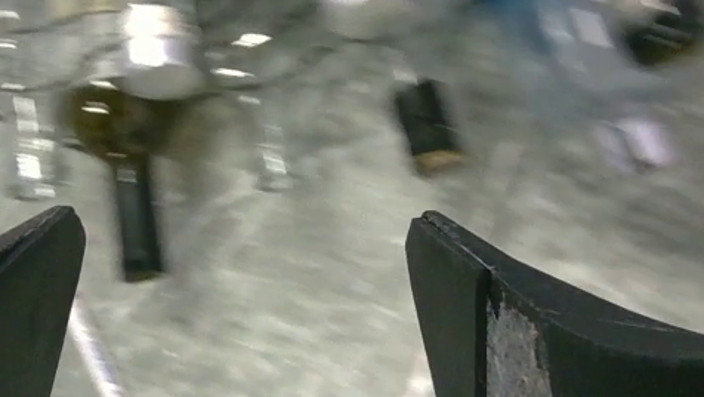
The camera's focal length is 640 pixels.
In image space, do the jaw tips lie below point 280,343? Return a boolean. False
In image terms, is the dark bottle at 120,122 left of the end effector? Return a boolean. True
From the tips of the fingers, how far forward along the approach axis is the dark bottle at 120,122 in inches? 7.4 inches
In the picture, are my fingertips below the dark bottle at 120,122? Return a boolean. True
